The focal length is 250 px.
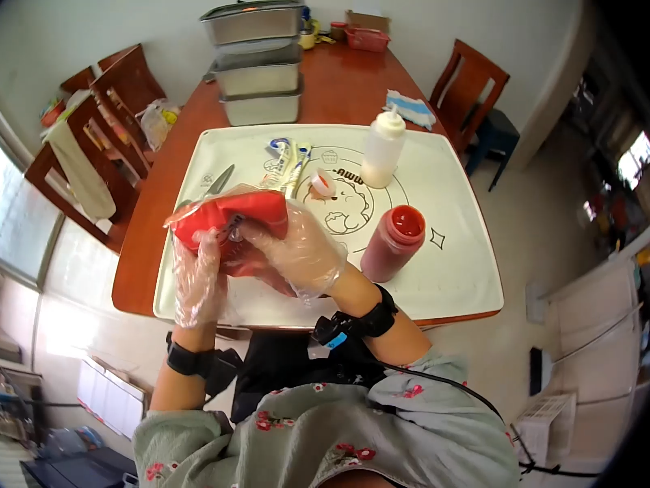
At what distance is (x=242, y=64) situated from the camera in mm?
426

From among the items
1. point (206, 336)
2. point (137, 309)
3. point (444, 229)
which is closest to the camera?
point (206, 336)

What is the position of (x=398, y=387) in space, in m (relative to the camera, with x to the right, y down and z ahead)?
(0.099, 0.181, 0.271)

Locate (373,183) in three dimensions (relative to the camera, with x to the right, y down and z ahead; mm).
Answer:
(103, -126, 509)

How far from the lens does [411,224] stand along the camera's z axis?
315mm

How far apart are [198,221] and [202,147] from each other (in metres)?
0.449

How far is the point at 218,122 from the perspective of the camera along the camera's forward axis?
59.3cm

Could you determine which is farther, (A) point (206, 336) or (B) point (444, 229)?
(B) point (444, 229)

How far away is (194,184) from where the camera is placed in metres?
0.494

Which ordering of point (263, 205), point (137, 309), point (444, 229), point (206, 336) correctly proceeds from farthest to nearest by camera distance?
point (444, 229) > point (137, 309) > point (206, 336) > point (263, 205)

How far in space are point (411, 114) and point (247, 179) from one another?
520mm

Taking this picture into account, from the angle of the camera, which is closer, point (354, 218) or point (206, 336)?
point (206, 336)

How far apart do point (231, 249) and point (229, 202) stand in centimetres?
6.2

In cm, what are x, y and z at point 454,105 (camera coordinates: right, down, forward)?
(85.5, -86.8, 126.2)

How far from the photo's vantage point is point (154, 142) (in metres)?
0.936

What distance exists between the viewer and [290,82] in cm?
50.6

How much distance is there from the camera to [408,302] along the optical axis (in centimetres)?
40.6

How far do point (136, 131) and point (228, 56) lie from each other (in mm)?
955

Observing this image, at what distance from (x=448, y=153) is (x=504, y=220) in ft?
5.196

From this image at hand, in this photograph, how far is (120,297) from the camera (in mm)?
369

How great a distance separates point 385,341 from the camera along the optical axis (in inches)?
11.63

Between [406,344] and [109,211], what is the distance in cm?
107.7
